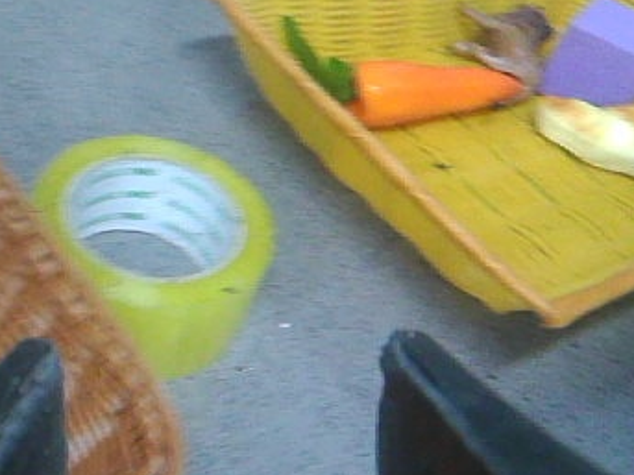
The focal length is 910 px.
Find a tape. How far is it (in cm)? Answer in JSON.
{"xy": [143, 191], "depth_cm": 44.7}
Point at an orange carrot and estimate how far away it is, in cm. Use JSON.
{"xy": [398, 91], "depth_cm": 54.2}
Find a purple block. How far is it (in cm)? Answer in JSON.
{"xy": [612, 48], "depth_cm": 60.6}
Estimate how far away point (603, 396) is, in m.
0.45
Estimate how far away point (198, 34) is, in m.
0.61
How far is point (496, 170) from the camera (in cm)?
56.3
